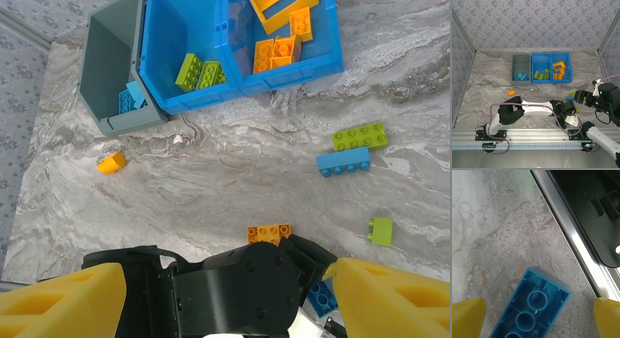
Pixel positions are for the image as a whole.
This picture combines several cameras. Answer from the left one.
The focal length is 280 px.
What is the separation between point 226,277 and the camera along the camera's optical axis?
0.160 meters

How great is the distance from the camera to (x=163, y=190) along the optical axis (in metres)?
0.513

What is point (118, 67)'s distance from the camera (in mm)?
610

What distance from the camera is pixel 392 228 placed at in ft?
1.099

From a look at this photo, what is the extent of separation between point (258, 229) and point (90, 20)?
532 mm

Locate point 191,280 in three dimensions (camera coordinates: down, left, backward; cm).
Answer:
(7.1, 2.2, -17.5)

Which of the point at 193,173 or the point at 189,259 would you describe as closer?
the point at 189,259

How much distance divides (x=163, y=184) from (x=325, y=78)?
1.090 feet

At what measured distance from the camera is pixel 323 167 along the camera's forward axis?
36.0cm

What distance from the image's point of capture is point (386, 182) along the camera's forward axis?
0.350m

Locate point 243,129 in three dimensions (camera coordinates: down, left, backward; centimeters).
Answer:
(-6.8, -2.9, -46.7)

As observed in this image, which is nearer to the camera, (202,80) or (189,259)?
(189,259)

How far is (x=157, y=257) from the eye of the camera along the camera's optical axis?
0.223m

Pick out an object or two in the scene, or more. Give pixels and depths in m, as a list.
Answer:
- blue lego [343,162]: 0.350 m
- lime lego [359,135]: 0.360 m

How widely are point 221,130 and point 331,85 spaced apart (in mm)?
192

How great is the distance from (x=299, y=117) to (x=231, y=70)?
0.126 metres

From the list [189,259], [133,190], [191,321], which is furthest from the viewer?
[133,190]

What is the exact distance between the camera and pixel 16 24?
2.652 feet
